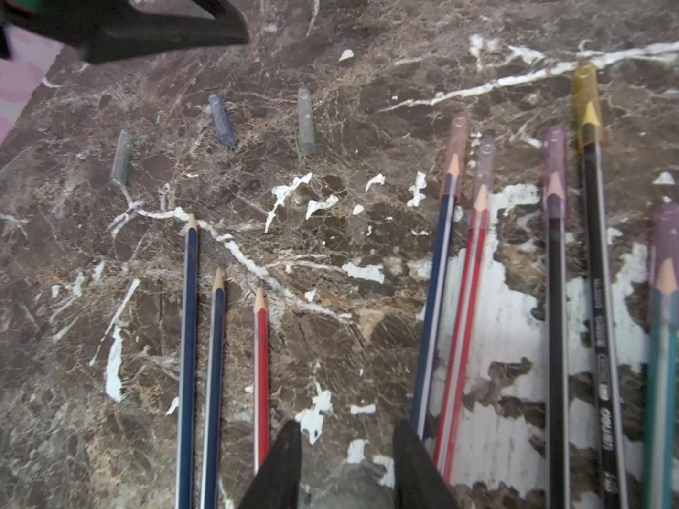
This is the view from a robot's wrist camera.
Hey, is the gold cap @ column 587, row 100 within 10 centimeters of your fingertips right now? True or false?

false

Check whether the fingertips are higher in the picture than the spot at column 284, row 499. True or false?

true

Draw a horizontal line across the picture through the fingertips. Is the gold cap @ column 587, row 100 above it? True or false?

true

